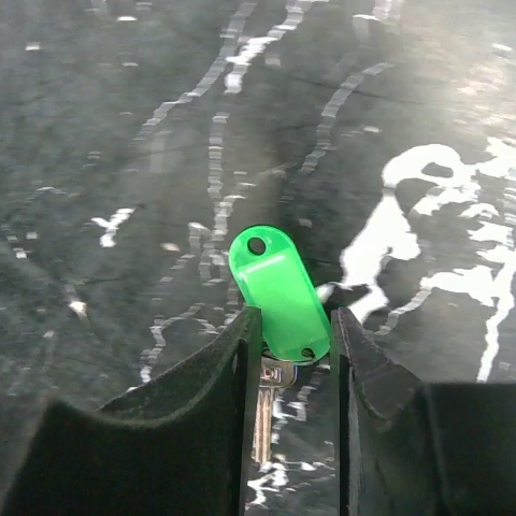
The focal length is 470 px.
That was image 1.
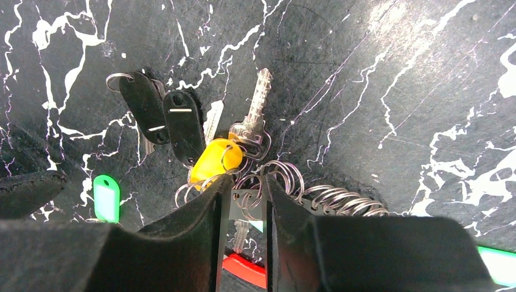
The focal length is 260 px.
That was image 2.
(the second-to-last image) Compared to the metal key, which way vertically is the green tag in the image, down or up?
up
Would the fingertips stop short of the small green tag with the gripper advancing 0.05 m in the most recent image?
no
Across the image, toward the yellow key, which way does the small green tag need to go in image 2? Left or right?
right
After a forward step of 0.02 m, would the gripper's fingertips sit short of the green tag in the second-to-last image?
no
